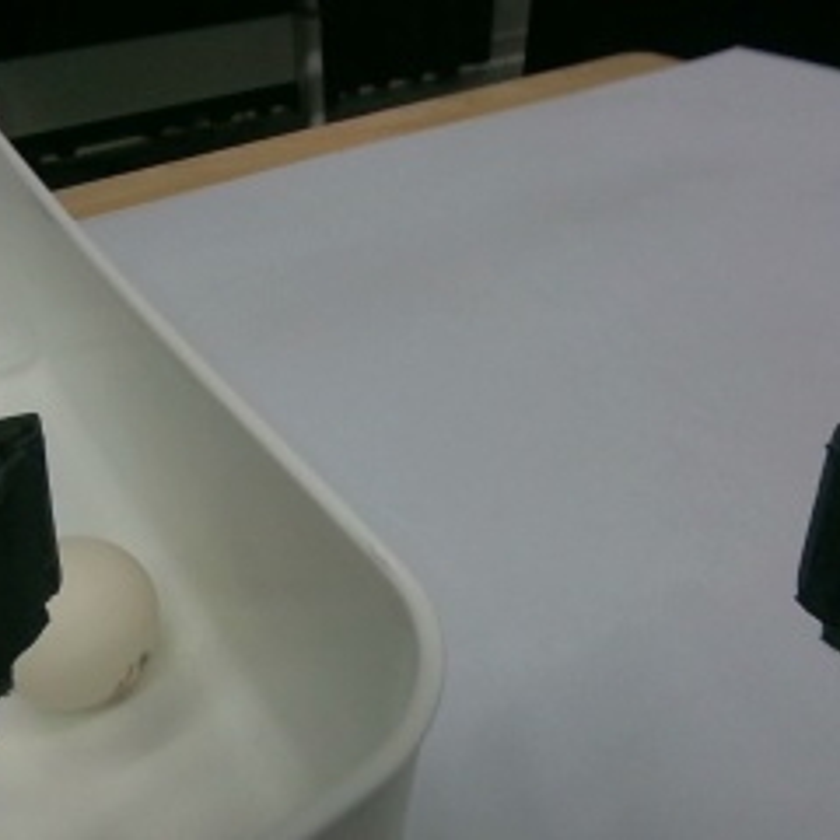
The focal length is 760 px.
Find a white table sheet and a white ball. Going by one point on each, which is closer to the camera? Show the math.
White table sheet: at (554, 309), depth: about 33.1 cm
White ball: at (75, 673), depth: about 17.8 cm
Compare the depths: 17.8 < 33.1
Closer: white ball
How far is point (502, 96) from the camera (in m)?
0.582
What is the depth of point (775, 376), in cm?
29.3
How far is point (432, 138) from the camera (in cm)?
49.2
